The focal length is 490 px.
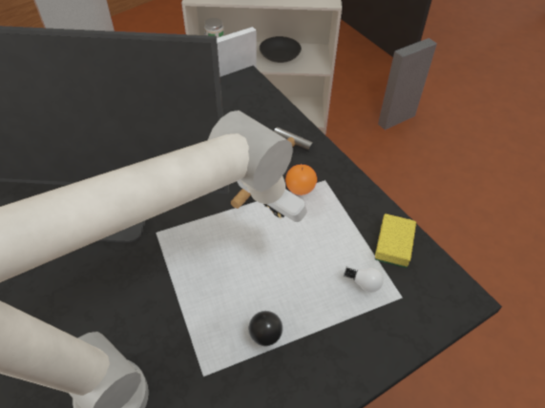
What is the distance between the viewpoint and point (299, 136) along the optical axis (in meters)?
1.302

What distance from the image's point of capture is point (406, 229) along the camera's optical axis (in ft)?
3.599

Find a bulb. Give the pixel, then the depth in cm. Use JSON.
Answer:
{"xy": [366, 278], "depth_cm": 100.2}

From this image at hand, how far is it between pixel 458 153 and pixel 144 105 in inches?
80.18

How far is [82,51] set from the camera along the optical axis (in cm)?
81.9

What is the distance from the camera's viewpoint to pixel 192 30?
195.0 cm

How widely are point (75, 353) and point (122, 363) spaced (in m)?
0.121

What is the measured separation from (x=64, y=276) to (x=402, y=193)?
1705mm

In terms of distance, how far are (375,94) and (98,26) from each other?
156.8 centimetres

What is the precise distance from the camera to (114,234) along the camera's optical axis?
1.107m

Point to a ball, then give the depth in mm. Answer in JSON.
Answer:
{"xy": [265, 328], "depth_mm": 908}

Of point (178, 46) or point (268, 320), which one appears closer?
point (178, 46)

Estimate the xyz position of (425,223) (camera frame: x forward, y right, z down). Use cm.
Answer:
(224.2, 69.9, 8.9)

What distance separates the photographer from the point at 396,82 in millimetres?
2407

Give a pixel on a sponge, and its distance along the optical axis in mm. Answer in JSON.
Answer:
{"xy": [395, 240], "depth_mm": 1076}

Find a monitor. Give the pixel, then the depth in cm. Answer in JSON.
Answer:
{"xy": [86, 102], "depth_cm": 90.4}

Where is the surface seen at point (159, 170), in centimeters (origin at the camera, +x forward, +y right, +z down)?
(62.9, -14.4, -4.3)

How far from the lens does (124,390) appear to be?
0.788m

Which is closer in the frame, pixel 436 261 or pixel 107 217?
pixel 107 217

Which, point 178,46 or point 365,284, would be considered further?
point 365,284

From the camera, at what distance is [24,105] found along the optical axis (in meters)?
0.918
